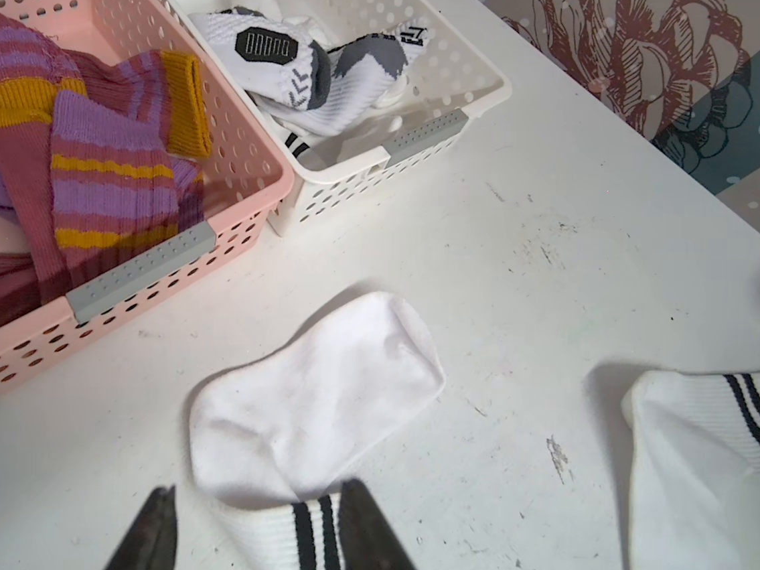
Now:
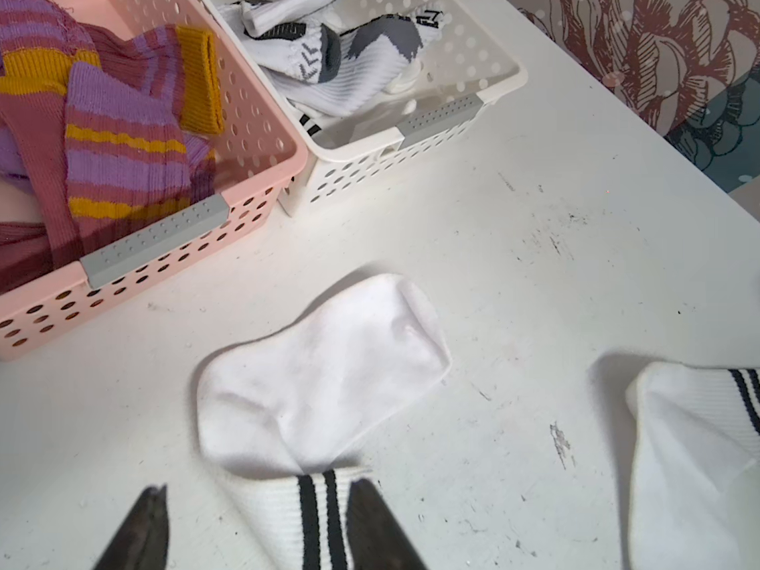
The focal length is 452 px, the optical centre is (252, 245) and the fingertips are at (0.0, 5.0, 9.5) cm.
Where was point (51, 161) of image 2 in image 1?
[37, 192]
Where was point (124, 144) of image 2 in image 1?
[110, 171]
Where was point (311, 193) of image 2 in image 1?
[299, 213]
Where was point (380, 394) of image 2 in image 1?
[374, 415]
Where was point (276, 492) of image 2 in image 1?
[271, 522]
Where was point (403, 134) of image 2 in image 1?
[389, 153]
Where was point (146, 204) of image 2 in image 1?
[133, 232]
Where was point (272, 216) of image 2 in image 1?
[261, 236]
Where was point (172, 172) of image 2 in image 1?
[160, 198]
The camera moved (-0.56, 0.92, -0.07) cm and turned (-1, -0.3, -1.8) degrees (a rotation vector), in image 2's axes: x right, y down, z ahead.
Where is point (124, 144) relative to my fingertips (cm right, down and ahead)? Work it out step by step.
Same point in image 1: (110, 171)
Lens distortion: small, but non-square pixels can throw off triangulation
Depth by eye ≈ 29.8 cm
Right of the camera ≈ -8.5 cm
Down from the camera ≈ -6.2 cm
Offset = (right, down, depth) − fingertips = (-8.5, -6.2, 29.8) − (0.0, 5.0, 9.5) = (-8.5, -11.2, 20.3) cm
If I closed now, would that point be between the fingertips? no
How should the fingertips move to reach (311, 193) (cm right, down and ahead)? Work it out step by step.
Same point in image 1: (299, 213)
Lens distortion: small, but non-square pixels can throw off triangulation
Depth by eye ≈ 32.1 cm
Right of the camera ≈ 4.1 cm
Down from the camera ≈ -3.4 cm
Offset = (right, down, depth) − fingertips = (4.1, -3.4, 32.1) − (0.0, 5.0, 9.5) = (4.1, -8.4, 22.6) cm
If I closed now, would that point be between the fingertips? no
